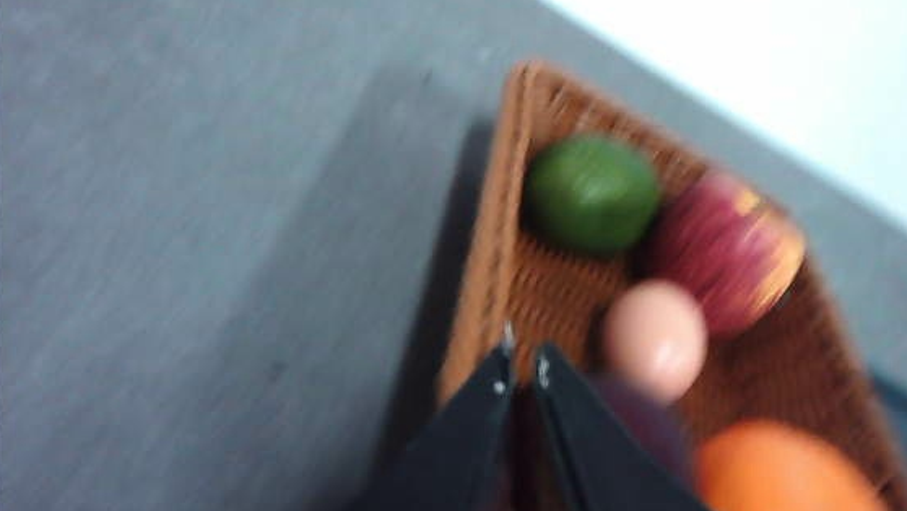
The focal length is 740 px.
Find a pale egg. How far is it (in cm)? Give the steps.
Position in the image: (654, 340)
Edge pixels: (611, 308), (702, 366)
Apparent size = sqrt((702 - 611)^2 + (366 - 308)^2) = 108 px
Actual size ≈ 4.4 cm
Distance from the camera = focal length * actual size / apparent size = 740 * 4.4 / 108 = 30.1 cm
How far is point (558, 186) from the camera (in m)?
0.344
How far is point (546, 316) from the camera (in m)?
0.331
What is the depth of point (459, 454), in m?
0.090
